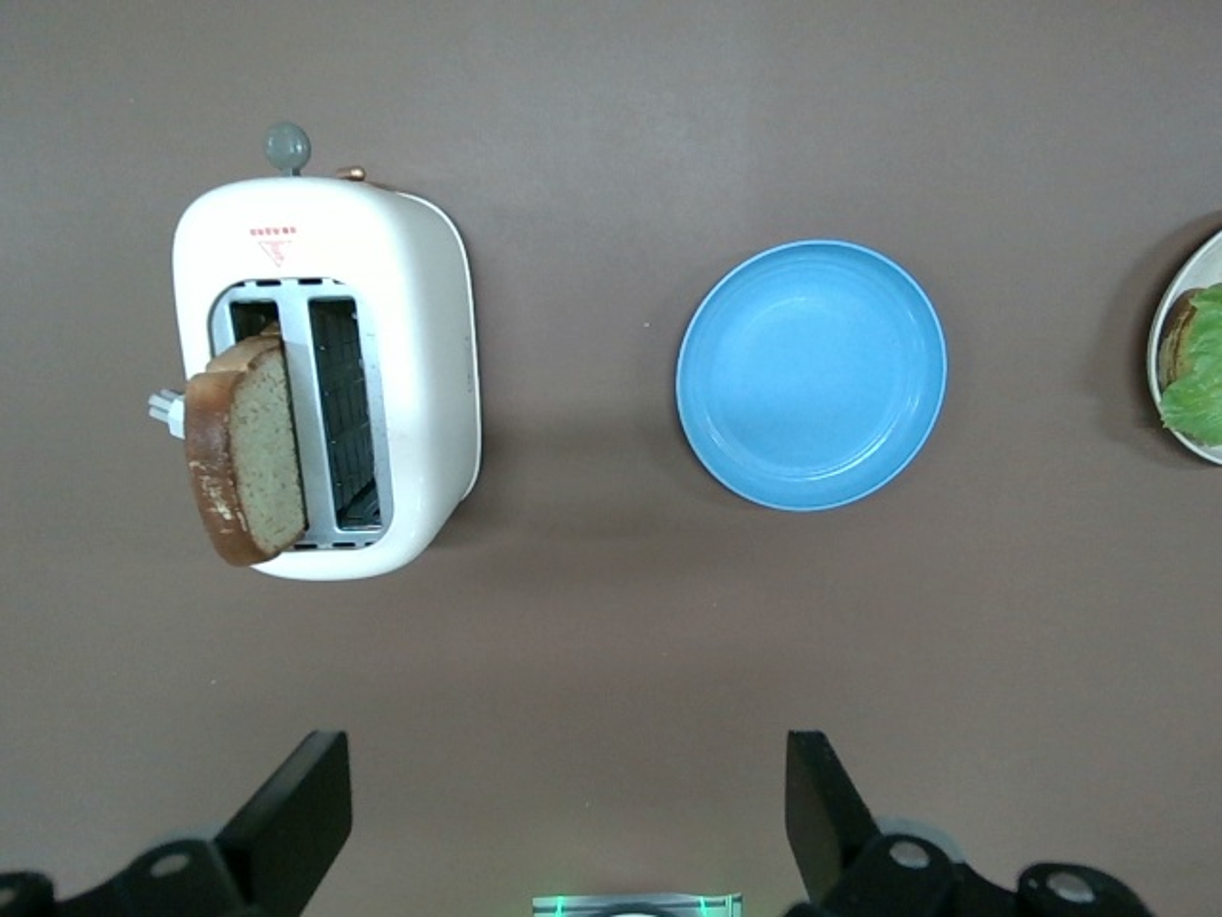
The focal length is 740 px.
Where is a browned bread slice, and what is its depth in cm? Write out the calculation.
Pixel: (239, 411)
Edge pixels: (228, 350), (256, 562)
Span in the image = √((256 − 228)² + (562 − 350)²) = 214 px
True span ≈ 10.6 cm
Depth = focal length × true span ÷ span in the image = 740 × 10.6 ÷ 214 = 36.7 cm
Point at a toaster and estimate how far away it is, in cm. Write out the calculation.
Pixel: (350, 262)
Edge pixels: (306, 137), (354, 578)
Span in the image = √((354 − 306)² + (578 − 137)²) = 444 px
True span ≈ 24.1 cm
Depth = focal length × true span ÷ span in the image = 740 × 24.1 ÷ 444 = 40.2 cm
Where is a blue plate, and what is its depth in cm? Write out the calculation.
Pixel: (812, 358)
Edge pixels: (678, 375), (946, 375)
Span in the image = 946 − 678 = 268 px
True span ≈ 19.6 cm
Depth = focal length × true span ÷ span in the image = 740 × 19.6 ÷ 268 = 54.1 cm
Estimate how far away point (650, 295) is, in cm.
54.5
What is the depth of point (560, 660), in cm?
62.0
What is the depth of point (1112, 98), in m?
0.52
